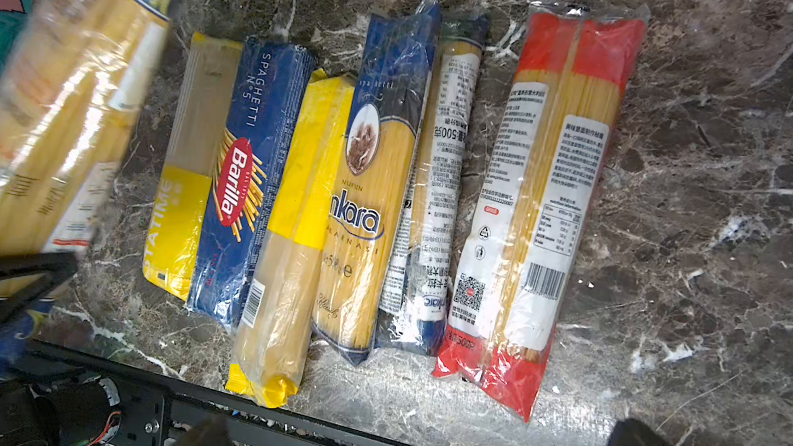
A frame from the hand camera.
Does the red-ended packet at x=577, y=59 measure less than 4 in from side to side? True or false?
true
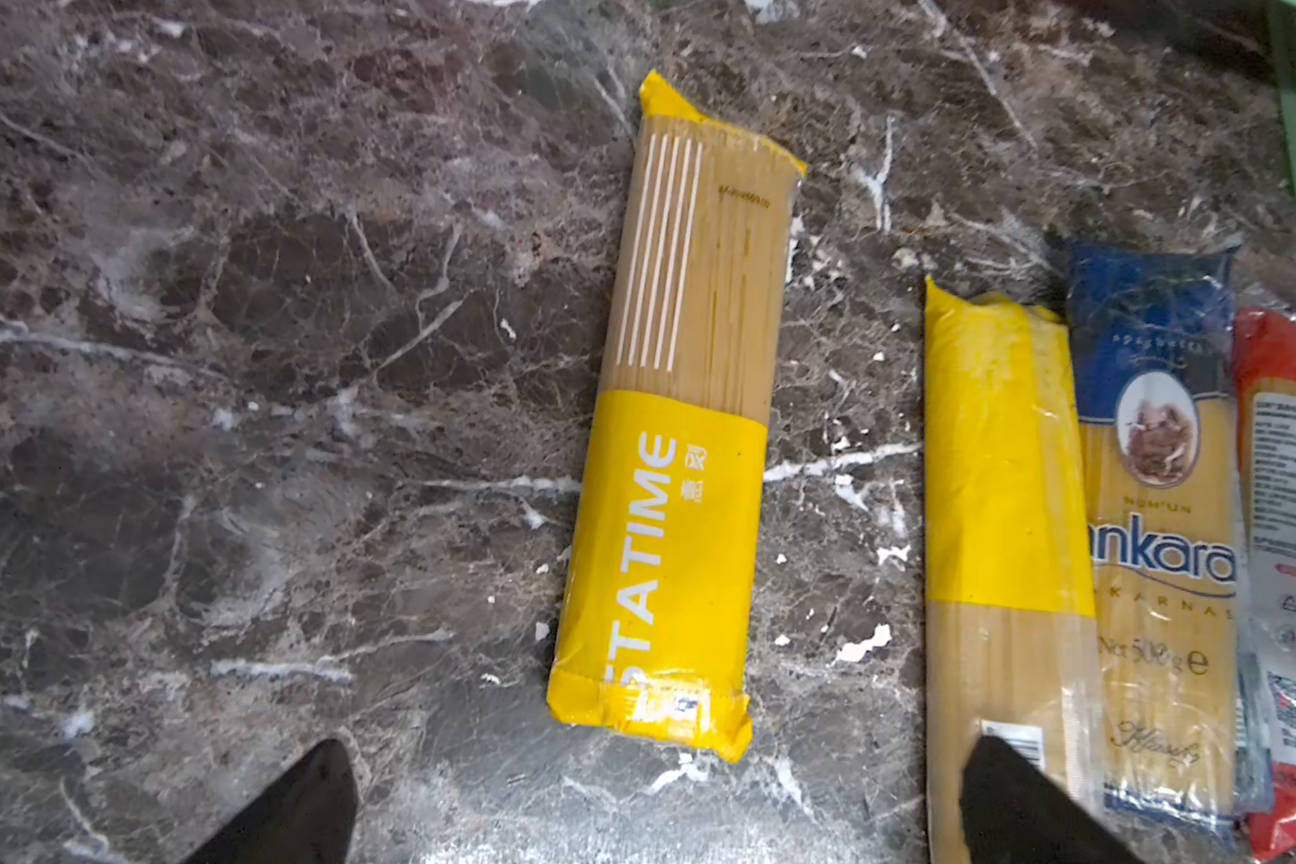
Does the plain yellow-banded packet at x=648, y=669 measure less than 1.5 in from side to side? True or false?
false
